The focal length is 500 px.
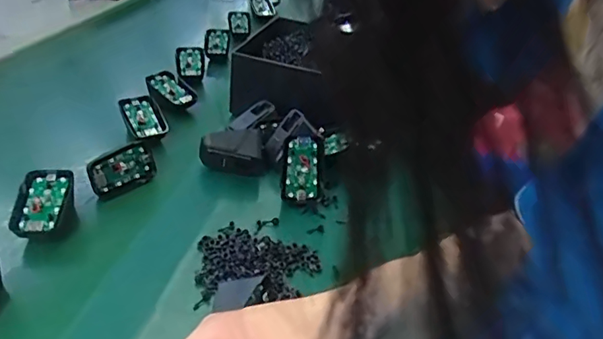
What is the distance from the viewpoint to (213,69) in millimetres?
804

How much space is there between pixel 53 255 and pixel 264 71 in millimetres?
384

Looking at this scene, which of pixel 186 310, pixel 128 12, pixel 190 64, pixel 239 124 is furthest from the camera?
pixel 128 12

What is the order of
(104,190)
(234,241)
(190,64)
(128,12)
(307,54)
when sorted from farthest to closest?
(128,12), (190,64), (307,54), (104,190), (234,241)

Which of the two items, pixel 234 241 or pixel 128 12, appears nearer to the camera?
pixel 234 241

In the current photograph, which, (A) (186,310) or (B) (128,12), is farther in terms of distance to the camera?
(B) (128,12)

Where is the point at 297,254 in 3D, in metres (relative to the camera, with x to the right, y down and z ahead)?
(-0.004, 0.077, 0.453)

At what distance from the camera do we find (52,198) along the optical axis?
1.523 feet

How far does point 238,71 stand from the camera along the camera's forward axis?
2.179 feet

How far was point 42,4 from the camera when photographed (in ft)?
3.135

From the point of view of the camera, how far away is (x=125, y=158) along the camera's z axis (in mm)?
519

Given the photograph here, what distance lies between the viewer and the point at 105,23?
39.61 inches

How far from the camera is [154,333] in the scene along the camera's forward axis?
0.381m

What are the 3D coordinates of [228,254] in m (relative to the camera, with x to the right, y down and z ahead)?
(-0.064, 0.075, 0.443)

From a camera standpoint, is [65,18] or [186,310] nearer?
[186,310]

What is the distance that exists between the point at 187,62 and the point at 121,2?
16.42 inches

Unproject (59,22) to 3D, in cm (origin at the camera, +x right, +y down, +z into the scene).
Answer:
(-52.4, -31.9, 108.9)

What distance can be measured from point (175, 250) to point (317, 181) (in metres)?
0.160

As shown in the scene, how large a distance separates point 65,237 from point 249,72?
33.6cm

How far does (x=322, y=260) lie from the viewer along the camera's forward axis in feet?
1.481

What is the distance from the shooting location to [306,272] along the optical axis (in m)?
0.440

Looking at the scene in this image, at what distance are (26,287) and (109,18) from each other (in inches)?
29.42

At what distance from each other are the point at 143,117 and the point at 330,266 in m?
0.313
